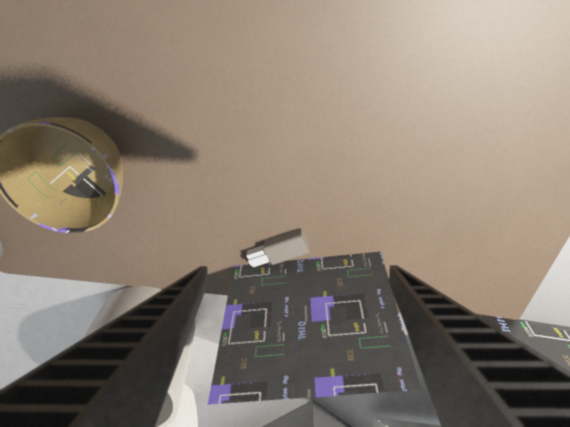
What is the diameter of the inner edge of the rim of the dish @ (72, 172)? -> 7.2 centimetres.
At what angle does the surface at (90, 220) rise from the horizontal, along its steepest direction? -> 80 deg.
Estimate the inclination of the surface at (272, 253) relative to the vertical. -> 88 deg.
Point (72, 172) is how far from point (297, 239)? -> 16.2 centimetres.
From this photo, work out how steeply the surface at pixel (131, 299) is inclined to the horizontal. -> 87 deg.
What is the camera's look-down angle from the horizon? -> 58 deg.
